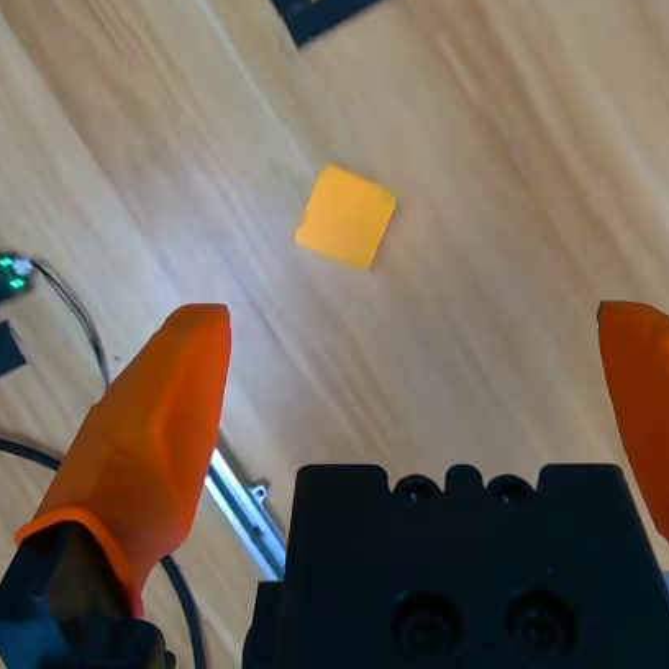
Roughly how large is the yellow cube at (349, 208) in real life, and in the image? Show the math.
Actual span ≈ 4.3 cm
Opposite edges: (329, 257), (363, 179)
Span in pixels = sqrt((363 - 329)^2 + (257 - 179)^2) = 85 px
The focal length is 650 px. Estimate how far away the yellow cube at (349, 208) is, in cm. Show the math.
Depth = focal length * actual span / span in pixels = 650 * 4.3 / 85 = 32.9 cm
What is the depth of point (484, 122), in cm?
34.7
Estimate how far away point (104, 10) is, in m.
0.326
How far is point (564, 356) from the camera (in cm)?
35.8
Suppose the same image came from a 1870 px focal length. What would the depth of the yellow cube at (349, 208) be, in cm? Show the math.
Depth = focal length * actual span / span in pixels = 1870 * 4.3 / 85 = 94.6 cm
